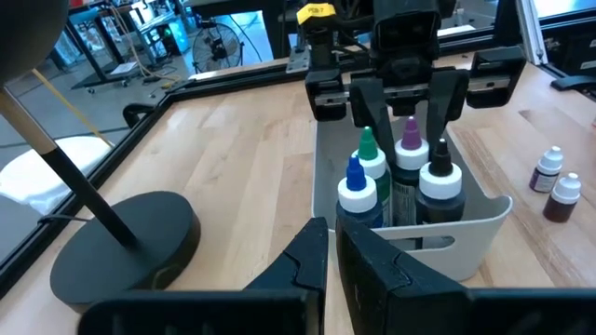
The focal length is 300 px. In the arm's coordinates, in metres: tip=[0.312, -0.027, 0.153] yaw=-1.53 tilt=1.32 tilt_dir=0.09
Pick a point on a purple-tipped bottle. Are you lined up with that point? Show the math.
Purple-tipped bottle: at (408, 142)
Spot straight below the gripper: below the image
Offset right in the image ≈ 0.066 m
Offset up in the image ≈ 0.129 m
Image right, in the arm's axes = (cos(yaw), sin(yaw)) = (cos(-1.53), sin(-1.53)) = (0.041, -0.999)
Image up, in the arm's axes = (-sin(yaw), cos(yaw)) = (0.999, 0.041)
Move = offset right × image right + offset up × image up = 0.066 × (0.041, -0.999) + 0.129 × (0.999, 0.041) = (0.132, -0.061) m
New position = tip + move = (0.312, -0.027) + (0.132, -0.061) = (0.444, -0.088) m
Distance to move = √(0.132² + (-0.061)²) = 0.145 m
Lined up (within 0.02 m)? 0.145 ≥ 0.02, so no
